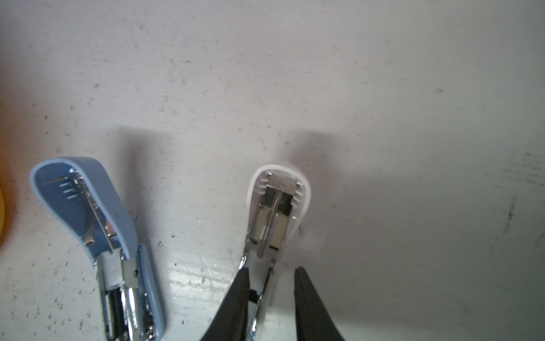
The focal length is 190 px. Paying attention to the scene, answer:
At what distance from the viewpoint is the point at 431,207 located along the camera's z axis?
0.118 m

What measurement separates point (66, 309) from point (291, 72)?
0.204 m

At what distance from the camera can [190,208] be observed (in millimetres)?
123

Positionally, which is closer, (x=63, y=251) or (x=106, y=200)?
(x=106, y=200)

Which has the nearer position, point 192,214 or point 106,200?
point 106,200

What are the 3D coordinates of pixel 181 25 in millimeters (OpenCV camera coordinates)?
(-63, -93, 133)

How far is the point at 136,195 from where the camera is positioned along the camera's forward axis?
125 mm

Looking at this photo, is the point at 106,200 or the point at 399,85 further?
the point at 399,85

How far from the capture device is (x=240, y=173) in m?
0.124

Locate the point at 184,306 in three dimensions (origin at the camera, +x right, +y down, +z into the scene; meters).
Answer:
(-0.054, 0.081, 0.120)

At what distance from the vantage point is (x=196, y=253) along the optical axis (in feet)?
0.398

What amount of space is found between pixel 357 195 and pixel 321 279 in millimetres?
53

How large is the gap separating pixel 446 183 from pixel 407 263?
5.3 centimetres

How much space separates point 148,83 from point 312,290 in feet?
0.499

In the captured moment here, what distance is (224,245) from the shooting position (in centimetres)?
12.1

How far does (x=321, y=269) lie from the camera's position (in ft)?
0.387

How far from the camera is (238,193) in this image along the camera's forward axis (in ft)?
0.403

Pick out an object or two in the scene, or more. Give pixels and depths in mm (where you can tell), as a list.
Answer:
- blue stapler (85, 207): 107 mm
- white stapler (278, 203)
